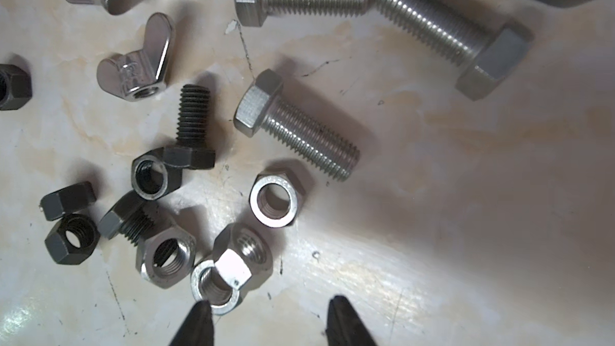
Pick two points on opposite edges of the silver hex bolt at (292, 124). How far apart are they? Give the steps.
True size ≈ 5.0 cm
Opposite edges: (245, 93), (354, 166)
Size in pixels = √((354 - 245)² + (166 - 93)²) = 131 px
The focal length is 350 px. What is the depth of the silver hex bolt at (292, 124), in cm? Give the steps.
Depth = focal length · true size / size in pixels = 350 · 5.0 / 131 = 13.4 cm
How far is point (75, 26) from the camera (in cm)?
18.1
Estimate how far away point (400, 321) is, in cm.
14.6
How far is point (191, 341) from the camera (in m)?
0.077
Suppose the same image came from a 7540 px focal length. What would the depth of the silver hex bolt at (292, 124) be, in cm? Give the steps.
Depth = focal length · true size / size in pixels = 7540 · 5.0 / 131 = 287.8 cm
